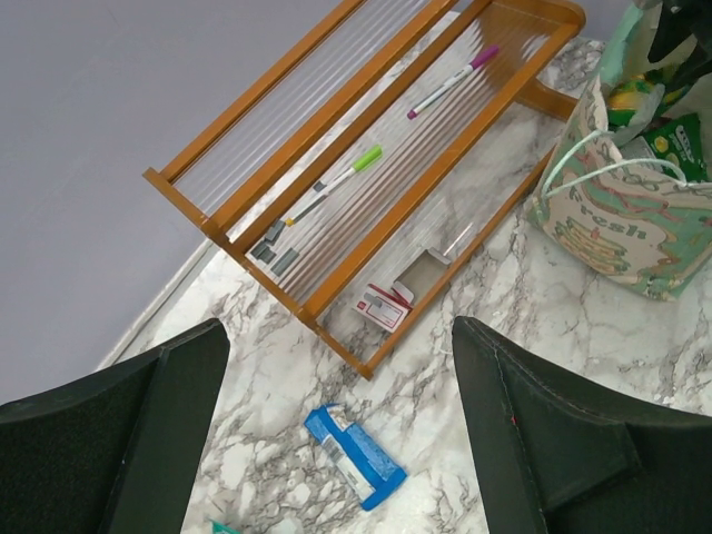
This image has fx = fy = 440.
Q1. How far are the gripper fingertips from the bag @ (634,221), in cm?
A1. Roughly 34.5 centimeters.

